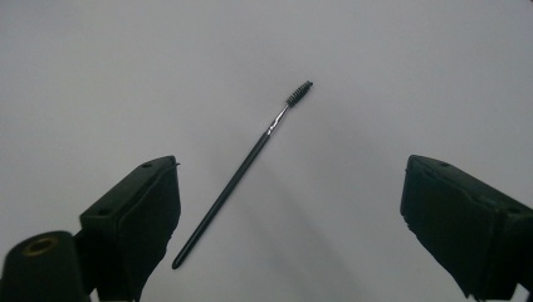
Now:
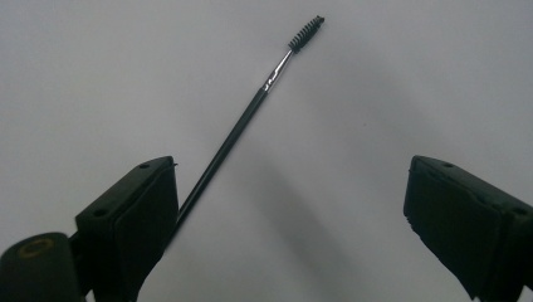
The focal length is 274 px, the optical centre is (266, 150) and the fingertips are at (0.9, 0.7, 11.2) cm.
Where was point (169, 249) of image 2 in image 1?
[173, 275]
